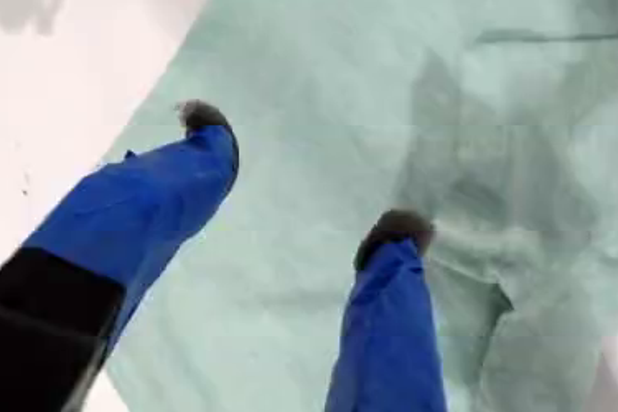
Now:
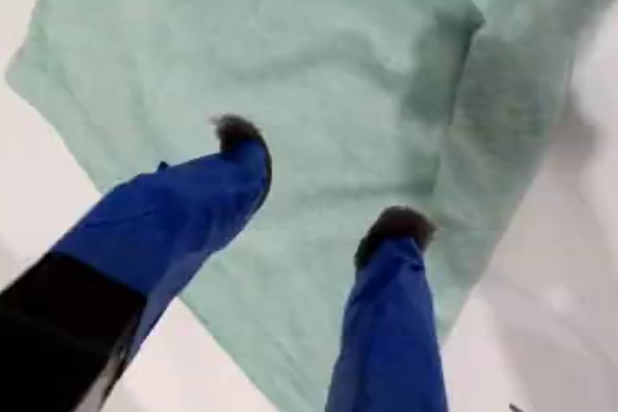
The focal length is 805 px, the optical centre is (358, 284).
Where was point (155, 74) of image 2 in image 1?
[190, 288]
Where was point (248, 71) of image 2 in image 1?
[280, 301]
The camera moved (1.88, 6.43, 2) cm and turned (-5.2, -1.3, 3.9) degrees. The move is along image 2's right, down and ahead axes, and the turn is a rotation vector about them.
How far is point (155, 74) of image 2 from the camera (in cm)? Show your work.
In image 1: (190, 288)
Lens distortion: small
Without the rotation = (190, 288) rotated by (5.2, 1.3, -3.9) degrees = (207, 226)
Disparity in y = 226 − 74 = 152 px
Pixels from centre = 226 − 284 = -58 px
Depth = (focal length × move down − pixels from centre × move ahead) ÷ disparity = (805 × 6.43 − (-58) × 2) ÷ 152 = (5176.15 − (-116)) ÷ 152 = 5292.15 ÷ 152 = 34.8 cm
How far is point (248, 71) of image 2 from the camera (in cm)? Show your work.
In image 1: (280, 301)
Lens distortion: small
Without the rotation = (280, 301) rotated by (5.2, 1.3, -3.9) degrees = (297, 233)
Disparity in y = 233 − 71 = 162 px
Pixels from centre = 233 − 284 = -51 px
Depth = (focal length × move down − pixels from centre × move ahead) ÷ disparity = (805 × 6.43 − (-51) × 2) ÷ 162 = (5176.15 − (-102)) ÷ 162 = 5278.15 ÷ 162 = 32.6 cm
